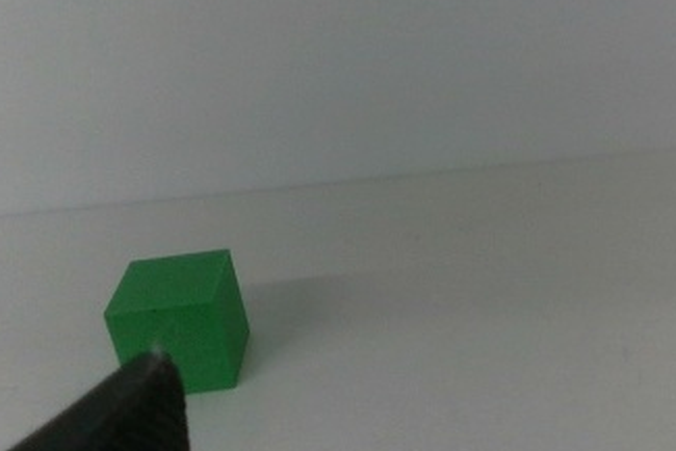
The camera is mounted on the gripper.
(1) will need to grip the green cube, how wide is it
In millimetres, please.
Solution: 66 millimeters.
